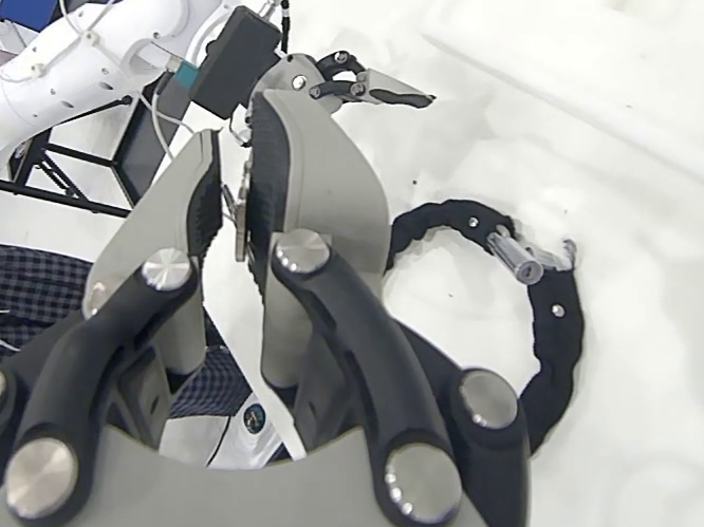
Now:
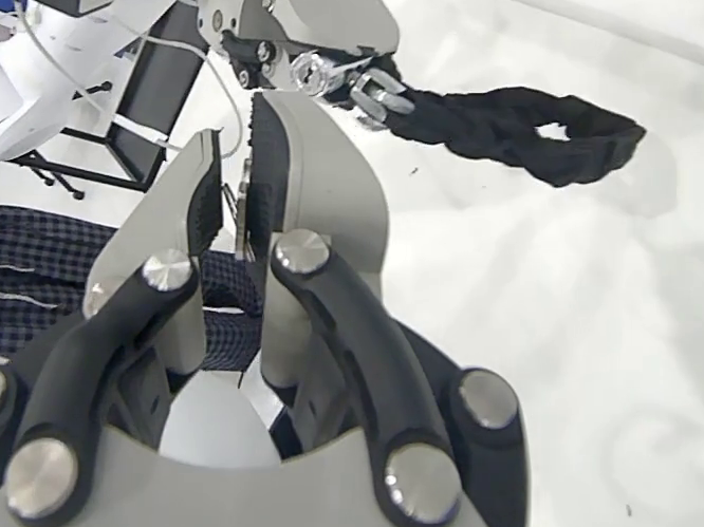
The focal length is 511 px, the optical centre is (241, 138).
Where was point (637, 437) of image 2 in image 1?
out of view
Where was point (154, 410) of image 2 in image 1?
on the gripper
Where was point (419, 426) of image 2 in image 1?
on the gripper
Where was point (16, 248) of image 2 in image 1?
out of view
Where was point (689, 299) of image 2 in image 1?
[666, 482]
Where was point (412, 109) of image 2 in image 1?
moved
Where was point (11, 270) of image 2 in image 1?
out of view
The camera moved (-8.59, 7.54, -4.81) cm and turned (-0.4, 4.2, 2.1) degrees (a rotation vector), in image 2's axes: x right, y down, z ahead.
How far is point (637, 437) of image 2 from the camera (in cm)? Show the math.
Match in image 1: out of view, so can't triangulate
Depth by eye ≈ 34.2 cm
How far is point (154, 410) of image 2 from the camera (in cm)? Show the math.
Match in image 1: it moves with the camera, so can't triangulate
Depth by eye ≈ 8.7 cm
